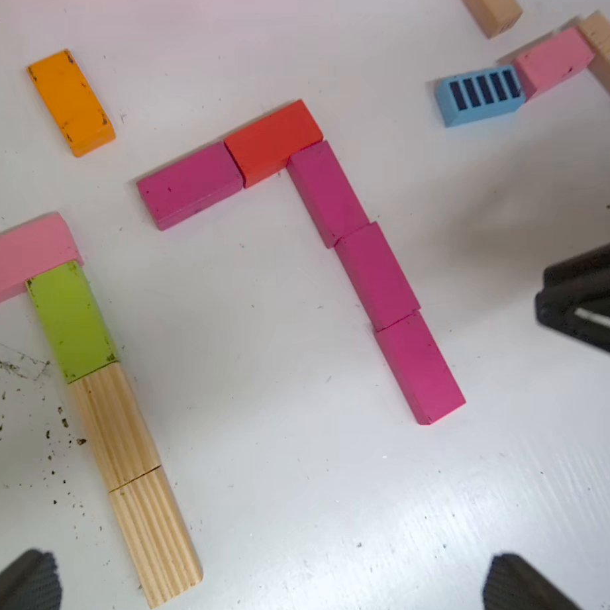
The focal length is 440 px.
Compute the depth of the magenta block near column 313, row 166 in camera coordinates. Use a full sentence.
Answer: The distance from the camera to the magenta block near column 313, row 166 comes out to 0.282 m.
Give the depth of the pink block near column 31, row 249 relative to the camera. Use a full sentence.
Answer: Relative to the camera, the pink block near column 31, row 249 sits at a depth of 0.251 m.
Please, the length of the magenta block near column 313, row 166? Use a full sentence.
Answer: Judging from the image, the magenta block near column 313, row 166 is about 0.059 m long.
Let's figure out how wide the magenta block near column 313, row 166 is. Use a full sentence.
Answer: Edge to edge, the magenta block near column 313, row 166 spans 0.031 m.
Tell me the distance between the magenta block near column 313, row 166 and the pink block near column 31, row 249. Use a full sentence.
Answer: The magenta block near column 313, row 166 and the pink block near column 31, row 249 are 0.174 m apart.
